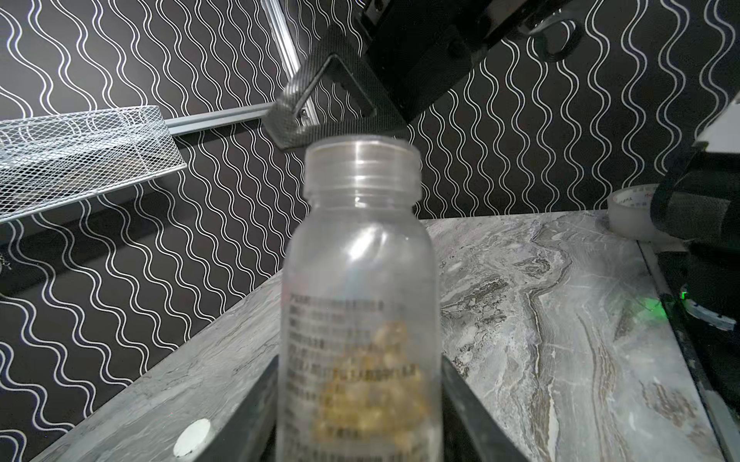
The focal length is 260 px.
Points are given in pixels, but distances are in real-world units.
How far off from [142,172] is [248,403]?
1.672 ft

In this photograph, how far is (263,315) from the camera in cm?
52.7

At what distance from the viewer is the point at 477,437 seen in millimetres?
63

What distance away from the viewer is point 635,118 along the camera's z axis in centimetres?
43.7

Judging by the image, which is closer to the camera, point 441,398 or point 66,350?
point 441,398

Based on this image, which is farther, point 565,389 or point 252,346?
point 252,346

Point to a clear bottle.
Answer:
(360, 280)

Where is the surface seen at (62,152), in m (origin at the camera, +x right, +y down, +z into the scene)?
(-0.451, -0.089, 0.385)

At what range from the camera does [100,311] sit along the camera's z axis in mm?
475

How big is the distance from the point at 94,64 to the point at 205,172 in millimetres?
256

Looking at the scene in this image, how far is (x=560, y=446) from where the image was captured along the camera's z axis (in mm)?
209

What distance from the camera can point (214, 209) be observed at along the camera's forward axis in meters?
0.637

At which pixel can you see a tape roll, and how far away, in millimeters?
(633, 211), 372 millimeters

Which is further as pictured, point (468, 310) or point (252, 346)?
point (252, 346)

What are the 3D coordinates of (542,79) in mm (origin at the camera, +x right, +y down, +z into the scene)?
(334, -240, 483)

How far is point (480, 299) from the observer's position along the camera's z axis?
1.236ft

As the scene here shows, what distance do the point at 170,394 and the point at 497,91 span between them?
777 mm

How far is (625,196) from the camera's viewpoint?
16.10 inches

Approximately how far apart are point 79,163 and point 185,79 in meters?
0.323
